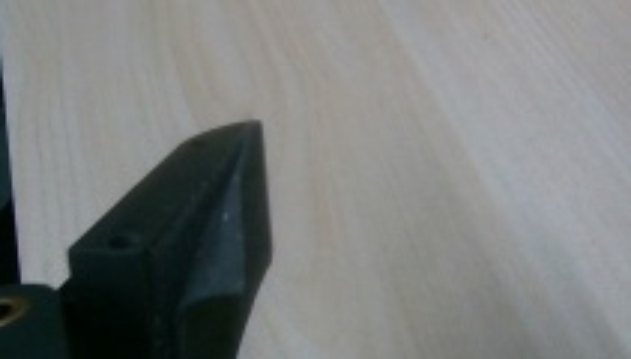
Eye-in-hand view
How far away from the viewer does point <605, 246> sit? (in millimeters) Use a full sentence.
From where the picture was taken, point <605, 246> is about 140 millimeters away.
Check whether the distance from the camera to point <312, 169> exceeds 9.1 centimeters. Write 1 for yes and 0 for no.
1
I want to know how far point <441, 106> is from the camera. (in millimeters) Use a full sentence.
In camera coordinates, point <441, 106> has a depth of 167 millimeters.
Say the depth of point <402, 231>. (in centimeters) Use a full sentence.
In this image, the depth of point <402, 231> is roughly 15.4 centimeters.
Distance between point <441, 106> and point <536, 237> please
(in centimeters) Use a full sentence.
Between point <441, 106> and point <536, 237>, the distance is 4.4 centimeters.
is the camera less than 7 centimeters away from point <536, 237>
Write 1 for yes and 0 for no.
0
